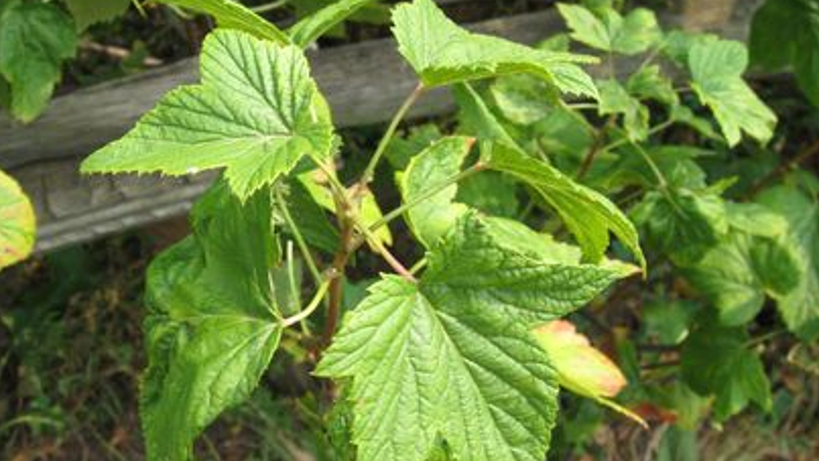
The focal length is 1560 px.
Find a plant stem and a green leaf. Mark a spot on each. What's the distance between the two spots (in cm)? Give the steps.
Plant stem: pixel (427, 195), depth ≈ 56.2 cm
Green leaf: pixel (458, 364), depth ≈ 52.8 cm
Difference in the image plane ≈ 5.8 cm
Depth difference = 56.2 - 52.8 = 3.4 cm
Straight-line distance = sqrt(difference in the image plane^2 + depth difference^2) = sqrt(5.8^2 + 3.4^2) = 6.7 cm
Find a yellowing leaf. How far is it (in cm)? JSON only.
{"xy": [580, 360], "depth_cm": 63.1}
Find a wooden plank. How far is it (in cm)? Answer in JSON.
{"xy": [334, 72], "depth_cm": 86.2}
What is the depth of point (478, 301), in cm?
53.0
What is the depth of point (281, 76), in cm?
52.4
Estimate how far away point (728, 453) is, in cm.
111.2
